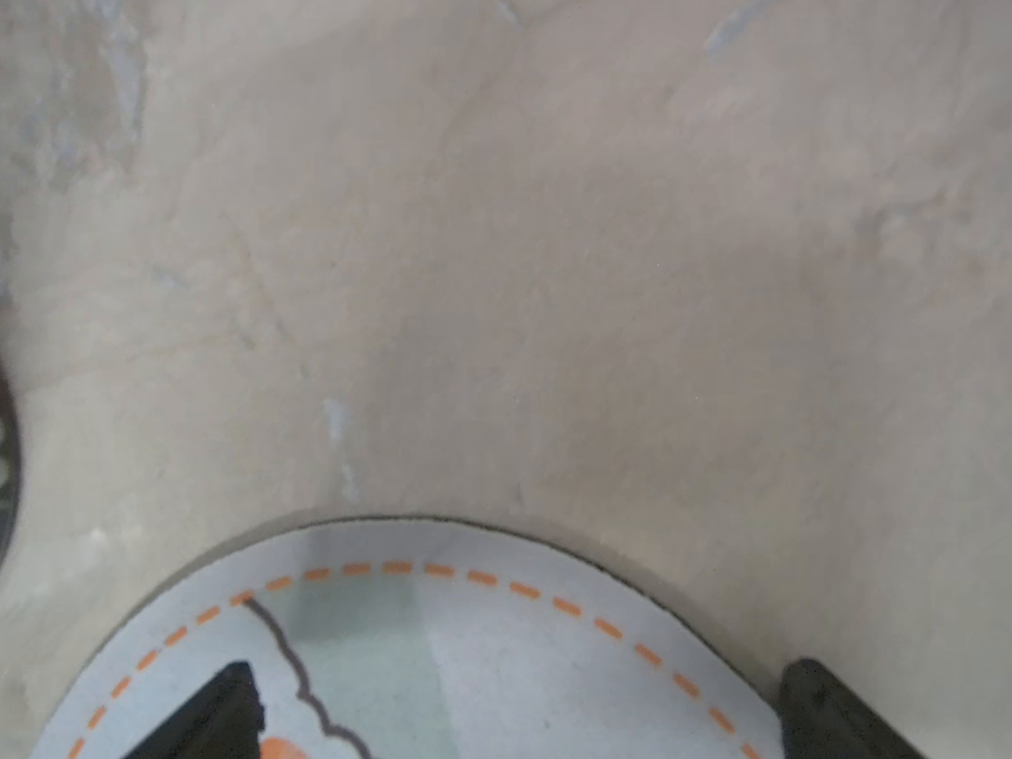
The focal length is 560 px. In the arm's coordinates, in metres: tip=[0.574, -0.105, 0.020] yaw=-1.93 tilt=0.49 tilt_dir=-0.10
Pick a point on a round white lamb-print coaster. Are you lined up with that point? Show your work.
Round white lamb-print coaster: pixel (509, 733)
Spot straight below the gripper: (525, 694)
Offset right in the picture ~ -0.003 m
Offset up in the picture ~ -0.007 m
Picture right, in the arm's axes = (cos(yaw), sin(yaw)) = (cos(-1.93), sin(-1.93)) = (-0.352, -0.936)
Picture up, in the arm's axes = (-sin(yaw), cos(yaw)) = (0.936, -0.352)
Move = offset right * picture right + offset up * picture up = -0.003 * (-0.352, -0.936) + (-0.007) * (0.936, -0.352) = (-0.005, 0.005) m
Target = tip + move = (0.574, -0.105) + (-0.005, 0.005) = (0.569, -0.100) m
Length of the move = sqrt((-0.005)**2 + 0.005**2) = 0.007 m
Lined up (within 0.02 m)? 0.007 < 0.02, so yes
